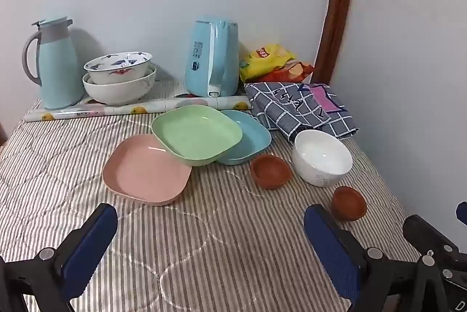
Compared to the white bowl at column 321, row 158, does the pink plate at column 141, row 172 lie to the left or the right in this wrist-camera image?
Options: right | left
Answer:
left
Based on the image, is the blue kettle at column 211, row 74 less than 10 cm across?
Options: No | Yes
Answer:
No
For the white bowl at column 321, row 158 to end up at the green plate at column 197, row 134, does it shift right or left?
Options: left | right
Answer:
left
